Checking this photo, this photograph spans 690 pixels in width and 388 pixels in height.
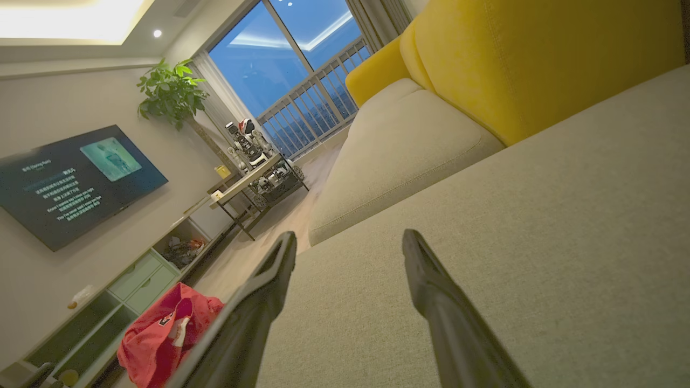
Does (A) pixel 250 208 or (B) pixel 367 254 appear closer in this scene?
(B) pixel 367 254

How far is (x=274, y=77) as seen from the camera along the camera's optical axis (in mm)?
3630

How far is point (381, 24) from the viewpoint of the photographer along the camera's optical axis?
9.602ft

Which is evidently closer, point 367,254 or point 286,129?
point 367,254

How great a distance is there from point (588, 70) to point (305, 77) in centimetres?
348.6

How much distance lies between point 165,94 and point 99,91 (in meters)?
0.570

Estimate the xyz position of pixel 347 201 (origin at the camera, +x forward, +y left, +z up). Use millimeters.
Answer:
(705, -7, -22)

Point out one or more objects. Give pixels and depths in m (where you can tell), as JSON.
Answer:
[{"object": "garment", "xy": [161, 334], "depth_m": 0.397}, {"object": "metal cart", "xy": [259, 178]}, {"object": "wall television", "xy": [76, 183], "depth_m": 1.972}]

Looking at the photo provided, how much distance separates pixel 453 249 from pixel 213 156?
3634 millimetres

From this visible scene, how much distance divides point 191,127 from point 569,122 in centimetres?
377.9

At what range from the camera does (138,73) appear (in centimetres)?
304.4

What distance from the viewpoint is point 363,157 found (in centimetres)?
91.3

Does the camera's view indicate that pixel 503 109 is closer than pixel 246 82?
Yes

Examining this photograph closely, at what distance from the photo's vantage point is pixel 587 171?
27.3 centimetres

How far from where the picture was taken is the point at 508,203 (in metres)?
0.303

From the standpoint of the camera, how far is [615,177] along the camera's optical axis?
0.805 ft

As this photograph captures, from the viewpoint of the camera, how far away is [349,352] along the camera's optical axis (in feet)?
0.870

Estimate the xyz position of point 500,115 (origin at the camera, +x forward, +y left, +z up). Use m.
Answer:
(0.516, -0.301, 0.151)
